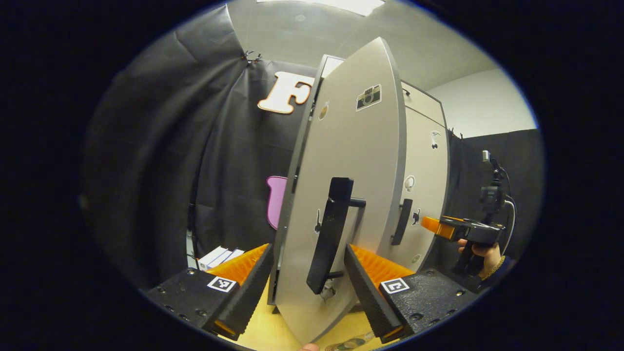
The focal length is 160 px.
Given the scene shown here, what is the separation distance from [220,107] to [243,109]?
0.383 ft

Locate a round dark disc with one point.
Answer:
(348, 344)

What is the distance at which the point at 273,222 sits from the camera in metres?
0.650

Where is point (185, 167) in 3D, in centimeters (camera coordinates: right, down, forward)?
(-46.9, -4.5, 44.1)

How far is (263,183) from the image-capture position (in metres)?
0.636

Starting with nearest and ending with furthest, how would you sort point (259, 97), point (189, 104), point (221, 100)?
point (189, 104) → point (221, 100) → point (259, 97)

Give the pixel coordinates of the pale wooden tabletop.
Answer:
[263, 331]

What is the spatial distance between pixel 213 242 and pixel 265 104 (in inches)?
30.94

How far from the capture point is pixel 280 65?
62.6 centimetres

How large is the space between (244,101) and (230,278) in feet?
2.510

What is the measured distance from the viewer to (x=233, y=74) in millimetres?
517

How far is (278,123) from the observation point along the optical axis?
630 millimetres

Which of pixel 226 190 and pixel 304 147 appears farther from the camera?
pixel 226 190

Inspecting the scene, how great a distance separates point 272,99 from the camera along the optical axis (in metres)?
0.614

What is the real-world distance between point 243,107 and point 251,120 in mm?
94

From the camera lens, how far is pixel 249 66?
1.986 feet

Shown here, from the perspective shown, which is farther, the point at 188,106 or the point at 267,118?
the point at 267,118

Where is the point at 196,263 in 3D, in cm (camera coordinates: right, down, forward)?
(-64.4, 54.9, 56.4)

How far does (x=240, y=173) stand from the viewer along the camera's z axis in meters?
0.615
